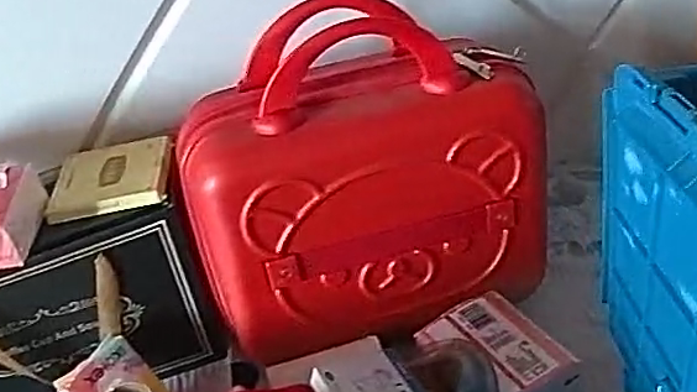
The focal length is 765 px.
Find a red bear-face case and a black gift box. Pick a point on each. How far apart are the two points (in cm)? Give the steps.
Red bear-face case: at (367, 197), depth ≈ 56.7 cm
Black gift box: at (47, 321), depth ≈ 60.0 cm
Gap in the image plane ≈ 28.3 cm
Depth gap = 60.0 - 56.7 = 3.3 cm
Total distance = √(gap in the image plane² + depth gap²) = √(28.3² + 3.3²) = 28.5 cm
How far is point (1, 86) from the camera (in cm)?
59.4
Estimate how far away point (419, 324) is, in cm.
65.3
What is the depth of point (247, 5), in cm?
63.6
